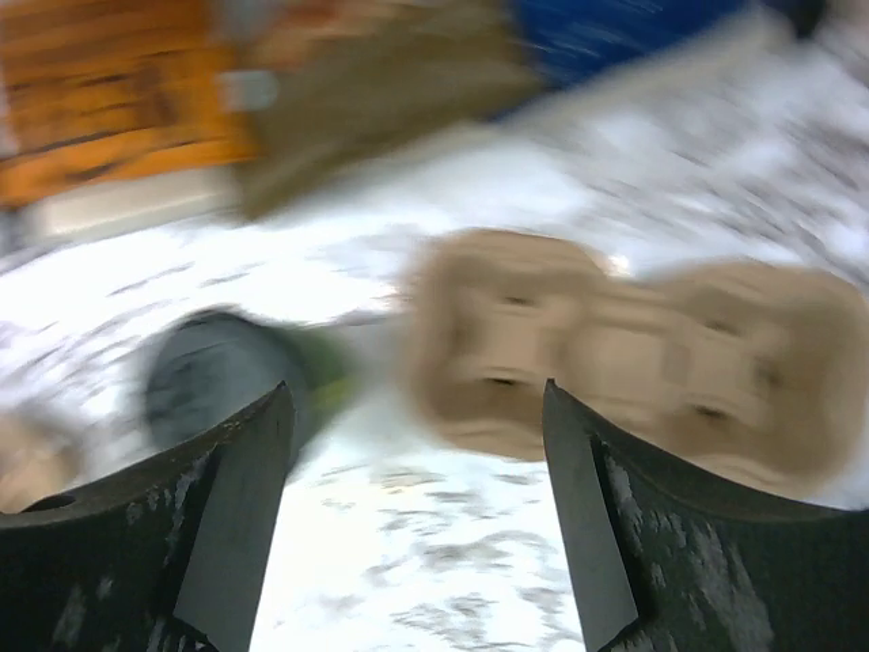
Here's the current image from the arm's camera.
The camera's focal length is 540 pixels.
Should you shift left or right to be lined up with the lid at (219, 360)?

left

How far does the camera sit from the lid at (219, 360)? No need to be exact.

about 24 centimeters

